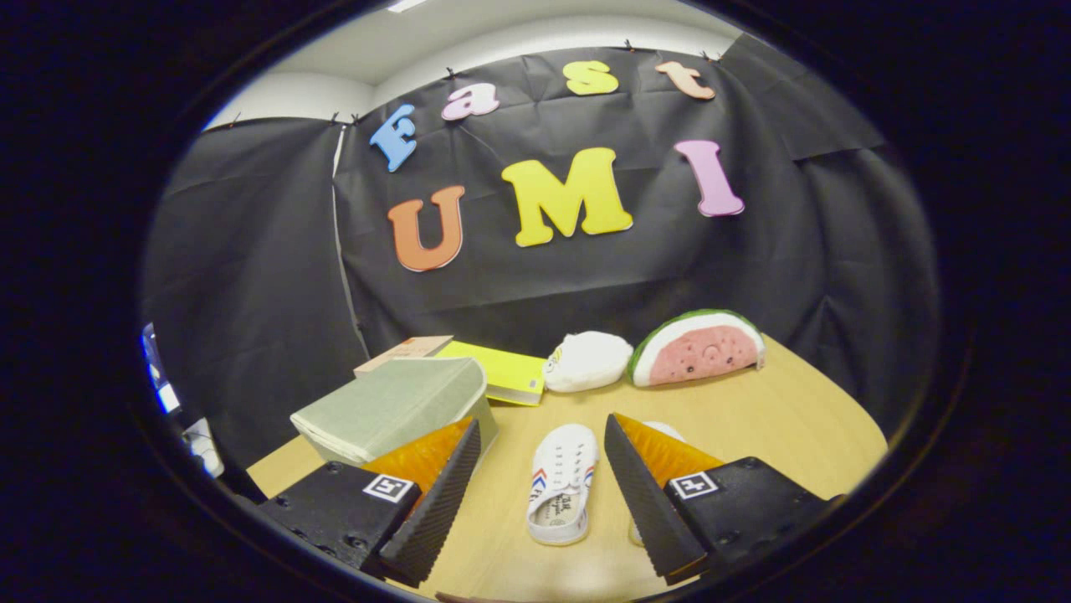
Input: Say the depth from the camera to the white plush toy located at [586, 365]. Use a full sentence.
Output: Relative to the camera, the white plush toy located at [586, 365] sits at a depth of 51.9 centimeters.
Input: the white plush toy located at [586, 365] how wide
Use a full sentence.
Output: Width-wise, the white plush toy located at [586, 365] comes in at 18.7 centimeters.
